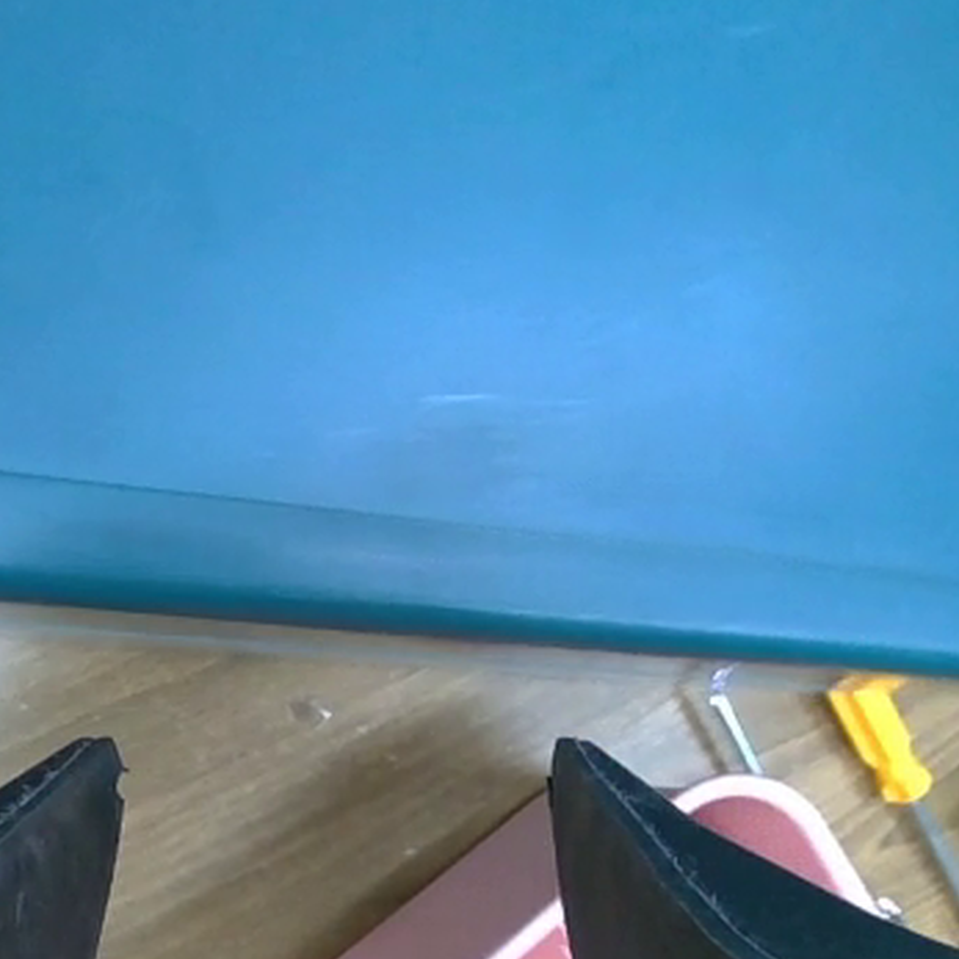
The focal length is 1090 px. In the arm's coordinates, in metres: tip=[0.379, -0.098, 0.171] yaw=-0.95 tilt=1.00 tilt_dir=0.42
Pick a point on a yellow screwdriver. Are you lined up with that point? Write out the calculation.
Yellow screwdriver: at (860, 703)
Spot straight below the gripper: (195, 747)
Gap right in the picture ≈ 0.207 m
Gap up in the picture ≈ 0.012 m
Picture right, in the arm's axes = (cos(yaw), sin(yaw)) = (cos(-0.95), sin(-0.95)) = (0.582, -0.813)
Picture up, in the arm's axes = (-sin(yaw), cos(yaw)) = (0.813, 0.582)
Move = gap right × picture right + gap up × picture up = 0.207 × (0.582, -0.813) + 0.012 × (0.813, 0.582) = (0.130, -0.161) m
Goal = tip + move = (0.379, -0.098) + (0.130, -0.161) = (0.509, -0.259) m
Distance to move = √(0.130² + (-0.161)²) = 0.207 m
Lined up (within 0.02 m)? 0.207 ≥ 0.02, so no
